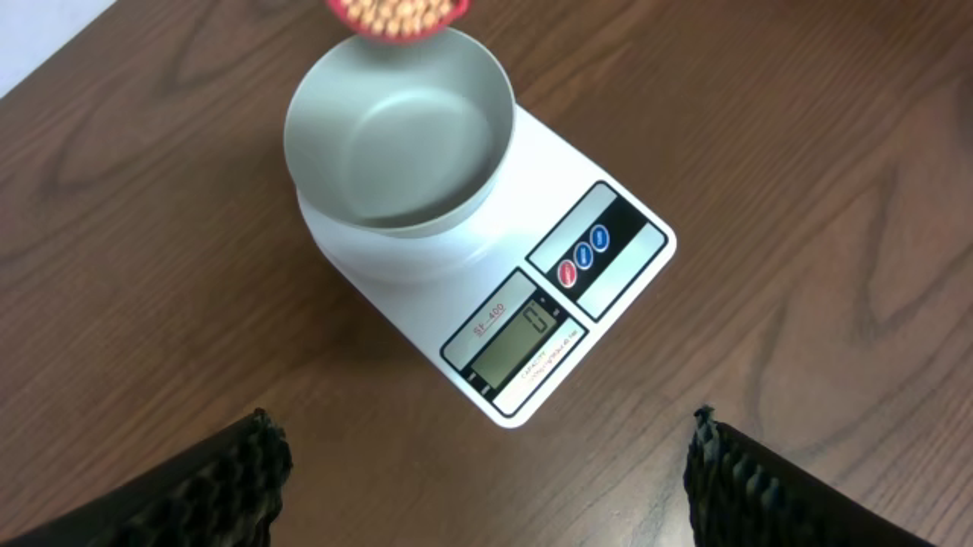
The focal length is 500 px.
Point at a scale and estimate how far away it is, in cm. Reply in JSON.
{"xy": [505, 290], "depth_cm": 28.6}
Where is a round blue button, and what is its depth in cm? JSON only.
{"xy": [583, 251], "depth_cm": 29.0}
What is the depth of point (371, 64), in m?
0.280
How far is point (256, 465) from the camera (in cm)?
8.8
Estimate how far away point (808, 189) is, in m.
0.306
